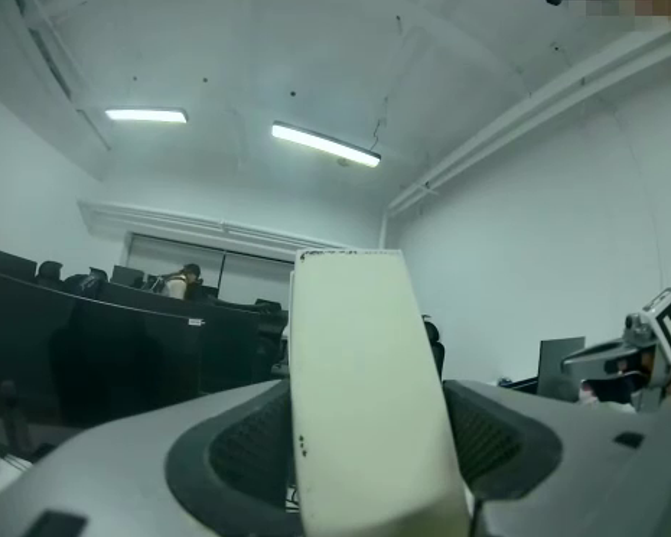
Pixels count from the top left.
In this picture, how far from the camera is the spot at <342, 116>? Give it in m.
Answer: 2.337 m
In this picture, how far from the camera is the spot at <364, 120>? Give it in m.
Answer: 2.324 m
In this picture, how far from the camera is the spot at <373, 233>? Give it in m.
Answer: 3.730 m
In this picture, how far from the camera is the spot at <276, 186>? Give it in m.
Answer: 3.497 m
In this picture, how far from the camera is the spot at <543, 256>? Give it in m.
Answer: 1.240 m
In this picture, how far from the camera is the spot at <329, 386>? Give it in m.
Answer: 0.073 m
